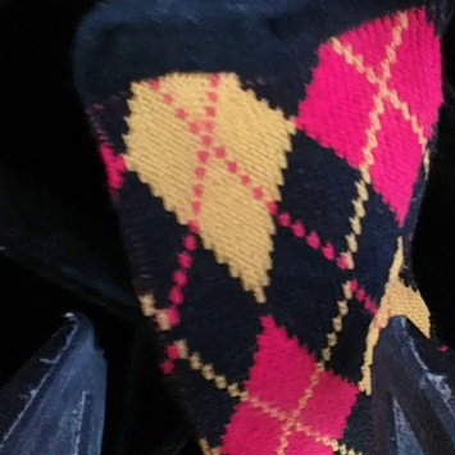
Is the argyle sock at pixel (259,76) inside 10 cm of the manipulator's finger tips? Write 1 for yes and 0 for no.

1

